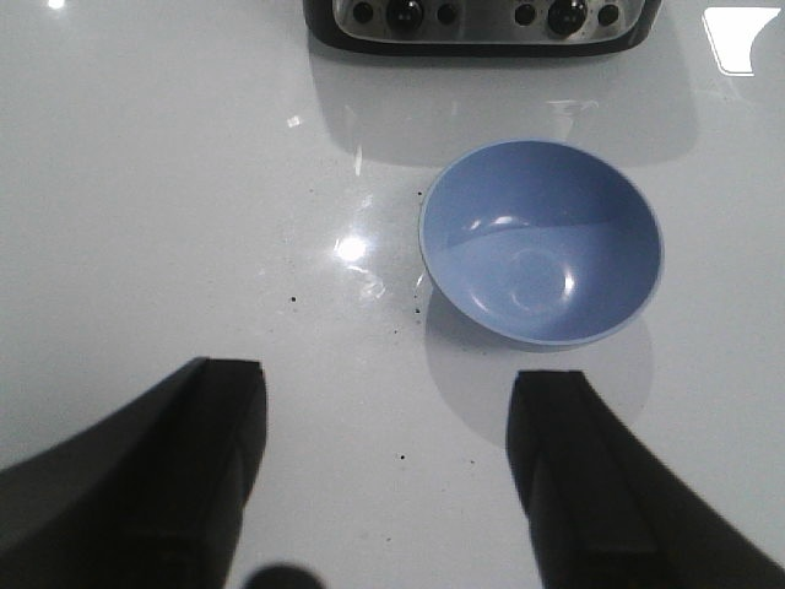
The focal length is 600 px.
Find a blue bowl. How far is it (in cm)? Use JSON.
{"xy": [541, 242], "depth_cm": 39.4}
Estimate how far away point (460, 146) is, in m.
0.439
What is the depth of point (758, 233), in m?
0.402
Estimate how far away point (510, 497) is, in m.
0.320
